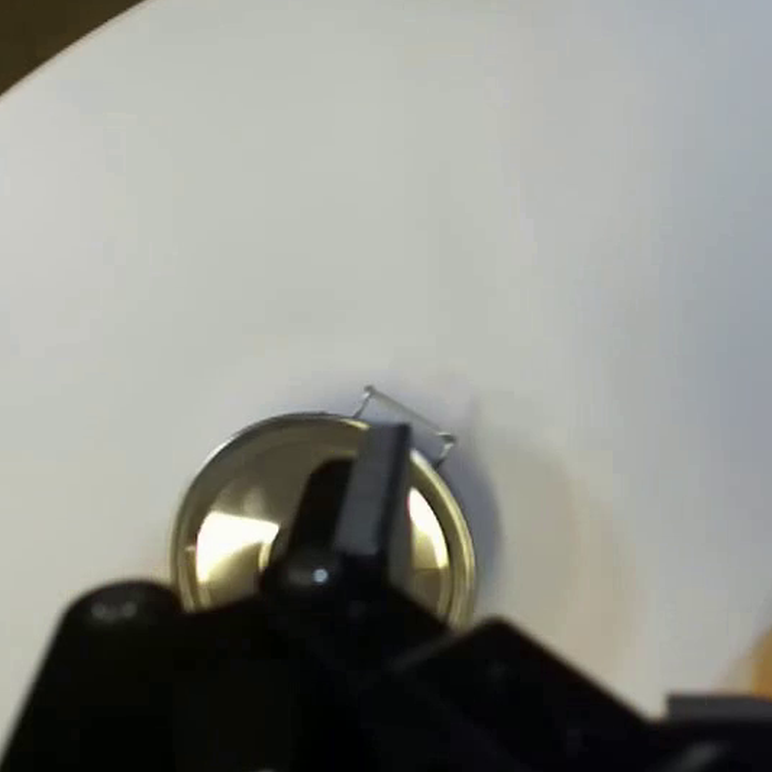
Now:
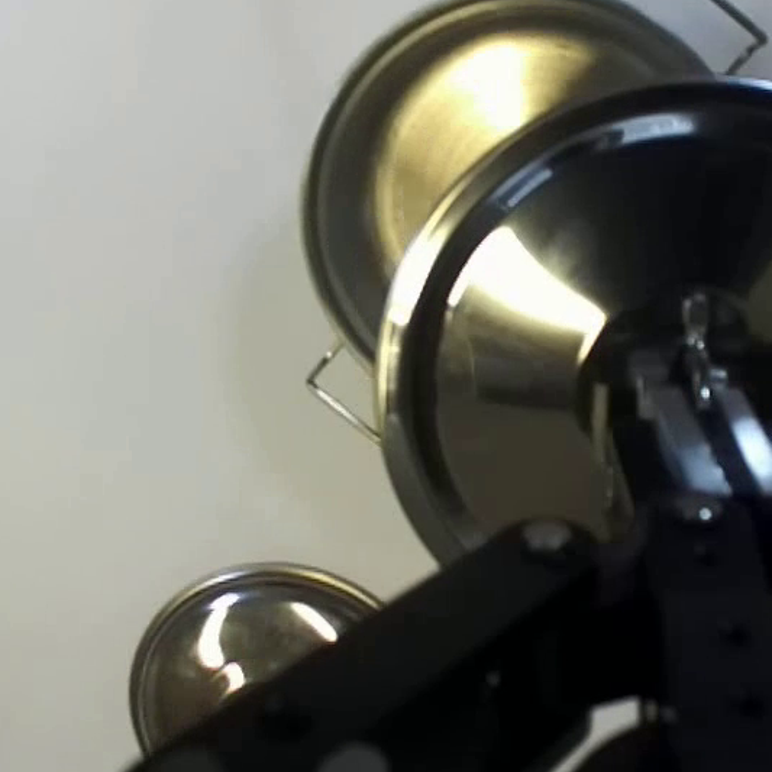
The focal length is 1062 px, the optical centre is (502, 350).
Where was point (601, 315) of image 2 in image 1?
hidden
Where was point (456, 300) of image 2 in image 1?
hidden
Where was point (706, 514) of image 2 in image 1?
on the gripper
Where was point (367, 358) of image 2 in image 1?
hidden
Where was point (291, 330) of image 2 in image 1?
hidden
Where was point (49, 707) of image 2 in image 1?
out of view
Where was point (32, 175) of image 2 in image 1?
[1, 481]
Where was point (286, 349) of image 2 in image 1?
hidden
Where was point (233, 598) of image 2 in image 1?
out of view
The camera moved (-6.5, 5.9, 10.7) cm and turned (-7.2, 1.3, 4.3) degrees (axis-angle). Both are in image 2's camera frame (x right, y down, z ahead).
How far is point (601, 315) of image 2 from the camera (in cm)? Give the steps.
Match in image 1: hidden, so can't triangulate
Depth ≈ 18.0 cm
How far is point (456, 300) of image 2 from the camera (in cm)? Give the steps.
Match in image 1: hidden, so can't triangulate
Depth ≈ 18.1 cm
